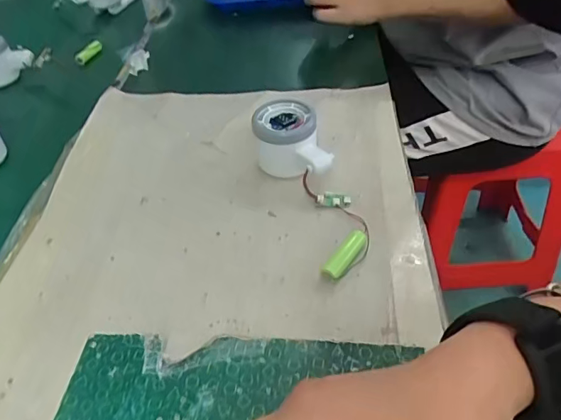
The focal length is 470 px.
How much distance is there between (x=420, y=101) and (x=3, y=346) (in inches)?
26.48

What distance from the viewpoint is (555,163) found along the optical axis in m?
0.94

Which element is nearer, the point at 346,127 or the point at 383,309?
the point at 383,309

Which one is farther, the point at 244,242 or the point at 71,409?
the point at 244,242

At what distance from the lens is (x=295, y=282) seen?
35.9 cm

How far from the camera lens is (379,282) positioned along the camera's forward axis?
346 millimetres

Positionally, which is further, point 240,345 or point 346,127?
point 346,127

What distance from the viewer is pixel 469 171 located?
0.90 meters

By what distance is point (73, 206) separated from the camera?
43.0 centimetres

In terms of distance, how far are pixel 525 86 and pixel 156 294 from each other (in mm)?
670

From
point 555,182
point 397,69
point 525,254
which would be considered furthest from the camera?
point 525,254

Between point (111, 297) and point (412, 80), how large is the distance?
0.65 meters

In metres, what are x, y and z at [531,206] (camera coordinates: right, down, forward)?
(0.639, -0.010, 1.203)

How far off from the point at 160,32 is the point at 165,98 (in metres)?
0.25

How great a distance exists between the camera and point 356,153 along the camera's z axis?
47.8 centimetres

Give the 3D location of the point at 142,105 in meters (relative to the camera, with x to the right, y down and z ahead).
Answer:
(-0.162, -0.123, 0.556)

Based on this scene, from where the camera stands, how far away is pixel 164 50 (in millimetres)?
788

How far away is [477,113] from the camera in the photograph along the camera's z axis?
0.77 m

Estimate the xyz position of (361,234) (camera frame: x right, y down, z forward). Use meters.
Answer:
(0.064, 0.019, 0.370)

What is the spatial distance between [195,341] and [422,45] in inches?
25.04

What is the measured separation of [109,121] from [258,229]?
0.24 m

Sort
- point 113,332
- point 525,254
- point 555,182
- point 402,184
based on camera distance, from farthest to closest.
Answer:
1. point 525,254
2. point 555,182
3. point 402,184
4. point 113,332

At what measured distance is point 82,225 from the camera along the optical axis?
41.4 centimetres
